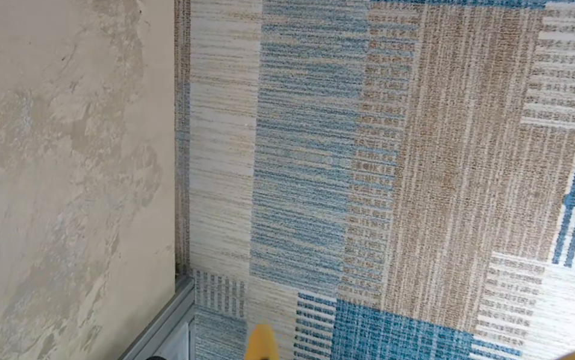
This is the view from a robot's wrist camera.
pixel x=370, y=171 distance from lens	0.560 metres
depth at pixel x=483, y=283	0.559 metres
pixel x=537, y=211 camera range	0.513 metres
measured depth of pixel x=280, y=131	0.582 metres
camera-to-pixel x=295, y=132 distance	0.576 metres
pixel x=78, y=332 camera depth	0.436 metres
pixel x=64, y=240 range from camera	0.392 metres
